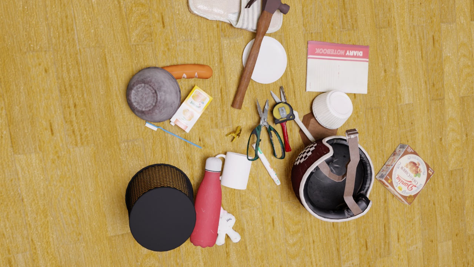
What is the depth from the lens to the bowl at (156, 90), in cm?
85.7
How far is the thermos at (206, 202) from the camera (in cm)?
91.9
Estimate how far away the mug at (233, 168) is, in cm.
95.5
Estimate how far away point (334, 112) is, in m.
0.97
